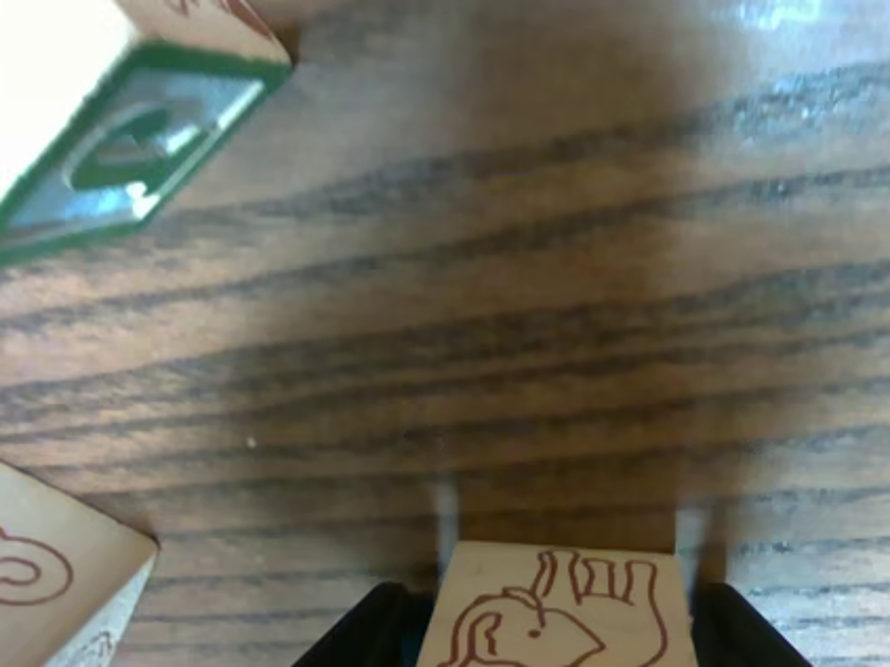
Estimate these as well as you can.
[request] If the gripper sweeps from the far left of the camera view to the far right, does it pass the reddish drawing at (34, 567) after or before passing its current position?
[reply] before
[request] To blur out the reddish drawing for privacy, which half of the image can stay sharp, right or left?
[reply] right
